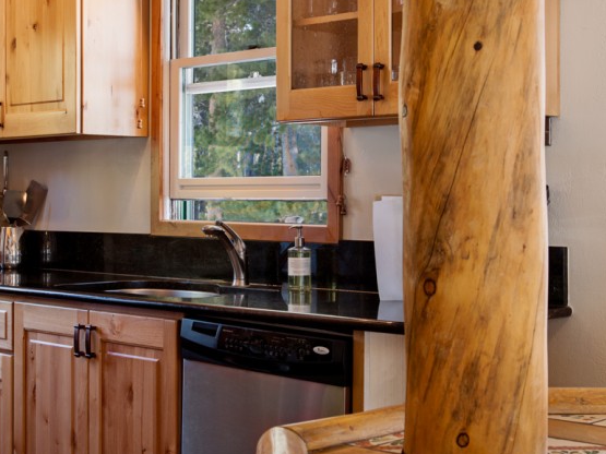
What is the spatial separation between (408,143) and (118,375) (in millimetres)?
2113

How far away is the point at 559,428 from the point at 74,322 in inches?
85.0

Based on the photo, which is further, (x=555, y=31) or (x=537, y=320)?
(x=555, y=31)

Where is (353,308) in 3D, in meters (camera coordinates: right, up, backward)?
(0.13, -0.21, -2.89)

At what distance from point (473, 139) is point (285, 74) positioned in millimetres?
1980

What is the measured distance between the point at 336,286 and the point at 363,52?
0.82 m

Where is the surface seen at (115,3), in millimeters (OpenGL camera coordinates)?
(-693, 823, -4027)

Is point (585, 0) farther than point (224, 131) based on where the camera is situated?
No

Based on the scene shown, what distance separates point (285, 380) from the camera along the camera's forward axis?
2.77 meters

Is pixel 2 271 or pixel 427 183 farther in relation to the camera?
pixel 2 271

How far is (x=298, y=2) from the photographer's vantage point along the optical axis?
3.19m

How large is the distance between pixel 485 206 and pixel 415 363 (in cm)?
21

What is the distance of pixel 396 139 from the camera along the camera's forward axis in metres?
3.29

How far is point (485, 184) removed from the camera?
4.16 ft

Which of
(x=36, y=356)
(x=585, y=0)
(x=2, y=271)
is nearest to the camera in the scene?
(x=585, y=0)

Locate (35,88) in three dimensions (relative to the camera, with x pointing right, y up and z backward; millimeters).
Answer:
(-1001, 517, -4079)

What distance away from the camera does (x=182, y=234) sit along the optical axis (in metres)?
4.04

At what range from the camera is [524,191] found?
1282 millimetres

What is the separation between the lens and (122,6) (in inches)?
160

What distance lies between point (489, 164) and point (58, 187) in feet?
11.6

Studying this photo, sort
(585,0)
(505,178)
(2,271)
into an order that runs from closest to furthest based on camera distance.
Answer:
(505,178) → (585,0) → (2,271)

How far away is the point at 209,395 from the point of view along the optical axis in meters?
2.96

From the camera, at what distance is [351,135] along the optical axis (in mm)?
3426
